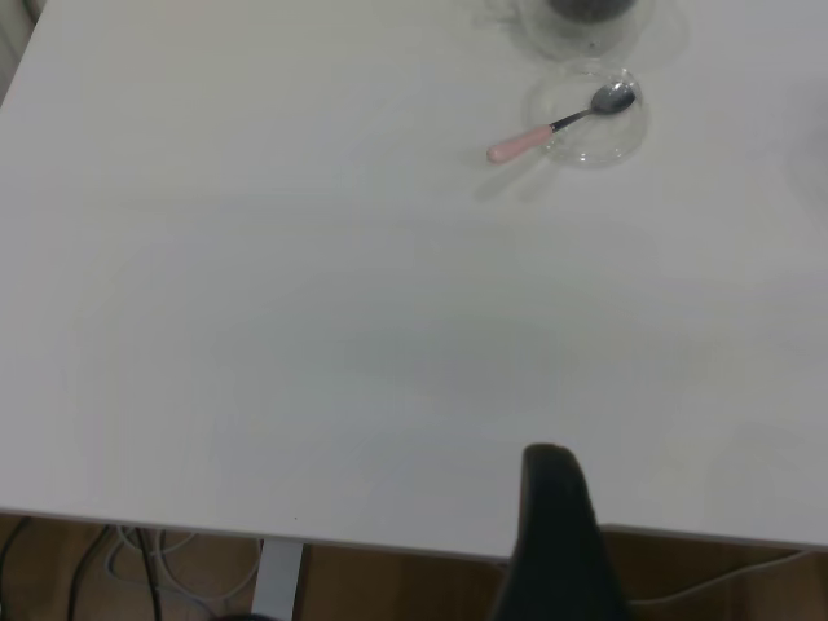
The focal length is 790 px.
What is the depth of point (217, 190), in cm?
56.1
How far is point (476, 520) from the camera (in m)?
0.460
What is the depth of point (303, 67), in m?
0.608
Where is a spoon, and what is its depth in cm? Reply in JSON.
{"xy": [556, 127], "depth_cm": 57.8}
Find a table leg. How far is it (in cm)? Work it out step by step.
Position in the image: (278, 584)
Opposite edges: (258, 575), (296, 582)
Apparent span = sqrt((296 - 258)**2 + (582 - 575)**2) = 39 px
Actual span ~ 7.2 cm
Distance from the camera = focal length * actual span / apparent span = 790 * 7.2 / 39 = 145.8 cm
